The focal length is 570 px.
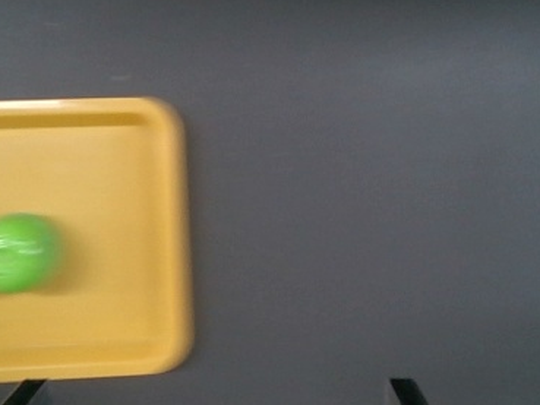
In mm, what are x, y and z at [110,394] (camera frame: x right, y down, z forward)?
(-161, 193, 563)

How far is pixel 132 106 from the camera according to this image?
0.527m

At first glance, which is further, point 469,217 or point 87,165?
point 469,217

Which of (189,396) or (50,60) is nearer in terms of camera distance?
(50,60)

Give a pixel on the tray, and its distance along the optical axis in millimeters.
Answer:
[125, 183], 553 millimeters

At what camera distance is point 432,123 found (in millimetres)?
590

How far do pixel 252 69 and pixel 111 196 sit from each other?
0.188 m

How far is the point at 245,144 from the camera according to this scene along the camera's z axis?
56.6 cm

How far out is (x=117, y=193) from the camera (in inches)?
21.77

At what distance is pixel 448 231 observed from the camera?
59.9 centimetres

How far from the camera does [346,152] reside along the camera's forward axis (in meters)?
0.580

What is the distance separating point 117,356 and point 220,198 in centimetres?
18.4

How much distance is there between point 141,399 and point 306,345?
0.177 m

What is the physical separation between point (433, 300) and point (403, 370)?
81 millimetres

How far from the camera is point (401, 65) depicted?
582 millimetres

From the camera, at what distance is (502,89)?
59.8 cm

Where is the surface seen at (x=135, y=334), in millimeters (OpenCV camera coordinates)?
(-135, 131, 560)

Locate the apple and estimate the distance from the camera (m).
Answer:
(16, 253), 0.501 m
